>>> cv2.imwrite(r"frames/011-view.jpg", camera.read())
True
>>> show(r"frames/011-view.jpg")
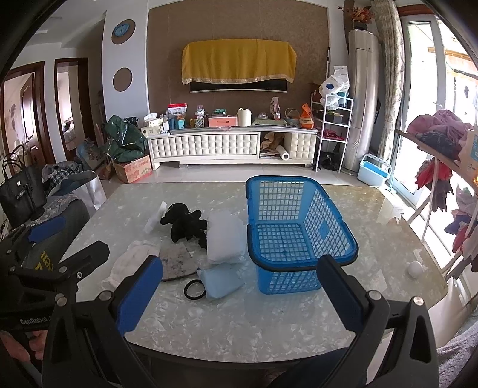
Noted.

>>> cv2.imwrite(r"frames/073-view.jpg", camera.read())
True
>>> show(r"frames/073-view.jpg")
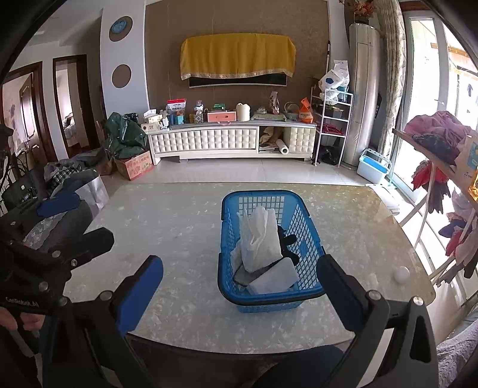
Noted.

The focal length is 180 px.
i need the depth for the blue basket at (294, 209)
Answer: 0.4 m
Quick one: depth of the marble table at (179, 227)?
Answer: 0.5 m
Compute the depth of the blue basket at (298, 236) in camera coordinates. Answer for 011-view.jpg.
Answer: 0.4 m
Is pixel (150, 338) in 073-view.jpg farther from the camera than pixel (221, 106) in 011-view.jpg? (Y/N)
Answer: N
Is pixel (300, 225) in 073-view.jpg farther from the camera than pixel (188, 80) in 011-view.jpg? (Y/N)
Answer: N
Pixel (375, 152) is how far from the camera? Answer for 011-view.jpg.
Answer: 1.6 m
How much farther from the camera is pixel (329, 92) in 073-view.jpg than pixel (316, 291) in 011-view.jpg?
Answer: 1.0 m
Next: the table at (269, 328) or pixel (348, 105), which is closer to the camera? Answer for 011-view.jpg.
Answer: The table at (269, 328)
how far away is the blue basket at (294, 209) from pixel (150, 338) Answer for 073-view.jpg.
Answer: 0.4 m
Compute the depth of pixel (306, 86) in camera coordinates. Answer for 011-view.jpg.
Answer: 1.5 m
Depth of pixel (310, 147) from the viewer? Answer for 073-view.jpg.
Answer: 1.7 m
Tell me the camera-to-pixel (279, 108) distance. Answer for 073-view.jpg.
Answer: 1.6 m
